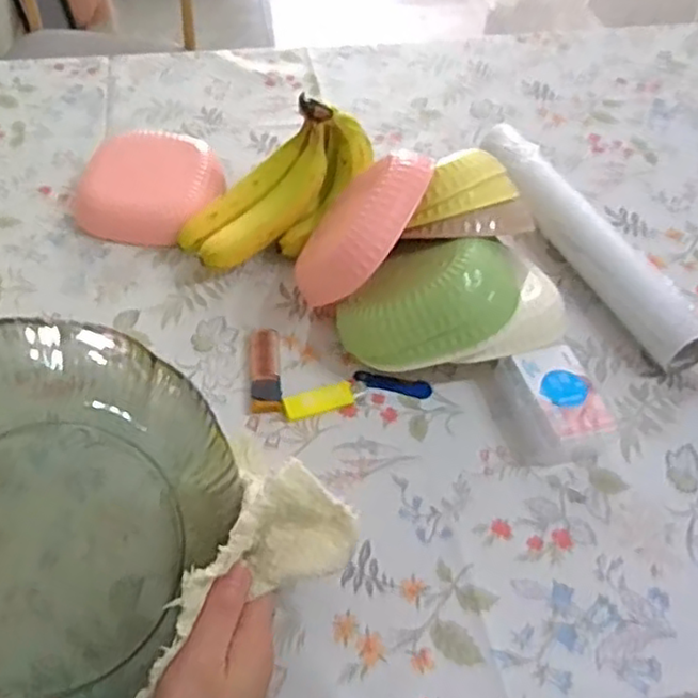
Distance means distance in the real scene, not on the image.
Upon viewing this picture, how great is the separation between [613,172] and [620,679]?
0.543 metres

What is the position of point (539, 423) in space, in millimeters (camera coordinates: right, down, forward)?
(138, 54, 564)

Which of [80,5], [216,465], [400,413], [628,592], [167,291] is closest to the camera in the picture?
[216,465]

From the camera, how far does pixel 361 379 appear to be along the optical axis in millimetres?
602

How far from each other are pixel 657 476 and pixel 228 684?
35.9 cm

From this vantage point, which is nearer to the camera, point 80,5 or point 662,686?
point 662,686

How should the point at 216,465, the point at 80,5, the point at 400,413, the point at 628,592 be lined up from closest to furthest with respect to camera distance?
the point at 216,465 < the point at 628,592 < the point at 400,413 < the point at 80,5

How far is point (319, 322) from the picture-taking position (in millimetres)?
642

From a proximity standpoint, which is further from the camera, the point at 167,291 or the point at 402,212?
the point at 167,291

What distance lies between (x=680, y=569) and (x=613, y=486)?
2.68 inches

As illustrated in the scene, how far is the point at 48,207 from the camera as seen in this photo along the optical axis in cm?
71.1

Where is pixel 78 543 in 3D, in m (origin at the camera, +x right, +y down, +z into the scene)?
(-0.187, 0.133, 0.496)

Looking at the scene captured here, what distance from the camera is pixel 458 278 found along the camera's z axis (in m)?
0.559

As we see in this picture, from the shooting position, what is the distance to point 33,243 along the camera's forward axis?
2.228 ft

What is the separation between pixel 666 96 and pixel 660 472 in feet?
1.824

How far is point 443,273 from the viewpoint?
0.562 metres

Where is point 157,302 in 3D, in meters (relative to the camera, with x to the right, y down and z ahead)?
(-0.172, -0.042, 0.644)

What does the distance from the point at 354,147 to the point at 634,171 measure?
0.340 metres

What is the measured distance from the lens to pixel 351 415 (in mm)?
580

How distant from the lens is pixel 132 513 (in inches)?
20.14

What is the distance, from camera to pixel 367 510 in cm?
53.1

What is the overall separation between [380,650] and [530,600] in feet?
0.349

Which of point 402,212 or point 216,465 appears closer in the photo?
point 216,465
